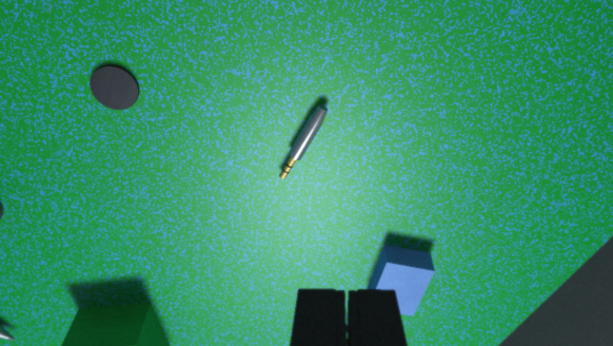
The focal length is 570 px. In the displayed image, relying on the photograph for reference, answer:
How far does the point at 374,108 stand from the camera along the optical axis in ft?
0.835

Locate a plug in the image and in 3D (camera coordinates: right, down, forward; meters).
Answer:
(304,138), at (-0.001, -0.016, 0.257)

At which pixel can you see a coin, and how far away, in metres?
(114,87), 0.250 metres

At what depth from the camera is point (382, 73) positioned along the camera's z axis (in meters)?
0.245

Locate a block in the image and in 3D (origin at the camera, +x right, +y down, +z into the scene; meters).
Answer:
[403, 275], at (0.051, 0.053, 0.294)

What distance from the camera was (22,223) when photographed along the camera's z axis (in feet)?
0.975

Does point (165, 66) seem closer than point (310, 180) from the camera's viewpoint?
Yes

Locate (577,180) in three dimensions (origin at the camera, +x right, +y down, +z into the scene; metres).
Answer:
(0.132, 0.004, 0.274)

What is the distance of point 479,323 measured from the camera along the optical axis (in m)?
0.333

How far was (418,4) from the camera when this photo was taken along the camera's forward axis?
228 millimetres

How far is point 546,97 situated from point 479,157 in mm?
40

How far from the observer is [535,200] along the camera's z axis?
0.282m

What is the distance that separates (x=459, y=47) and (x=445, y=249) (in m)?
0.113

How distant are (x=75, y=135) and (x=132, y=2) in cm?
7.3

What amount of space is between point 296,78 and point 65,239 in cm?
15.6

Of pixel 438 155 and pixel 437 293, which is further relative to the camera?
pixel 437 293

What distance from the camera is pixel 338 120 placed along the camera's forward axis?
0.259m

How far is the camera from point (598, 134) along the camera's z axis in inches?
10.22

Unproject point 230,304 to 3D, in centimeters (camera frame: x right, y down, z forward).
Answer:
(-4.4, 7.6, 32.8)
